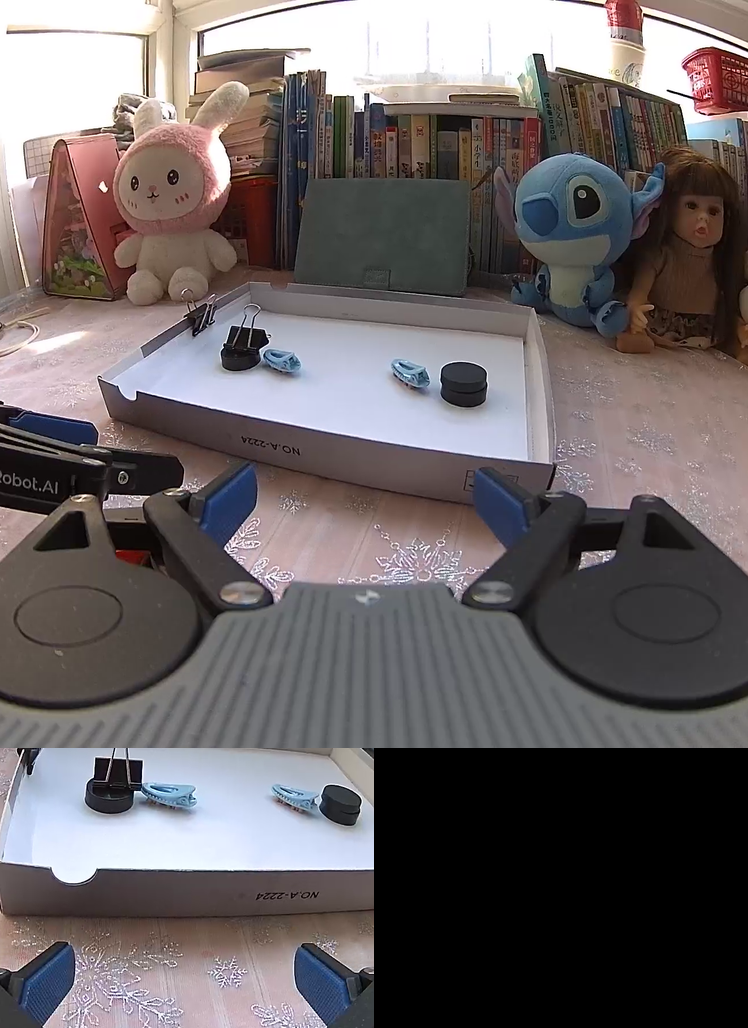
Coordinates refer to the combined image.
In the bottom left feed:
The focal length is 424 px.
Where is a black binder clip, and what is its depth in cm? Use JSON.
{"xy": [118, 769], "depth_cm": 27.7}
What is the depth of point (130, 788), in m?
0.278
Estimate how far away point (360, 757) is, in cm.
38.2
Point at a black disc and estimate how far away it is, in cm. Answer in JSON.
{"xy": [109, 799], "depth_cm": 26.8}
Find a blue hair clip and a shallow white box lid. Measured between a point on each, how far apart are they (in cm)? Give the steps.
Blue hair clip: at (171, 796), depth ≈ 28.4 cm
Shallow white box lid: at (224, 895), depth ≈ 20.7 cm
Difference across the image ≈ 6.5 cm
Depth difference = 28.4 − 20.7 = 7.7 cm
Distance = √(difference across the image² + depth difference²) = √(6.5² + 7.7²) = 10.1 cm
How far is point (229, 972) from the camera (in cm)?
19.3
